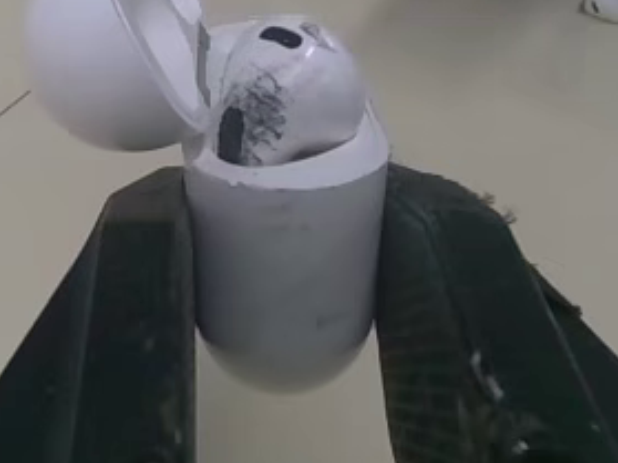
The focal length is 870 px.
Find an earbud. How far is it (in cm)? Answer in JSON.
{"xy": [291, 89], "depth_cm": 7.8}
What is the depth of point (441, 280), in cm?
6.9
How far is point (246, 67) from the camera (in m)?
0.079
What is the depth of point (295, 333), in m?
0.084
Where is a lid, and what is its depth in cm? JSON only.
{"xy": [114, 34], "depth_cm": 7.6}
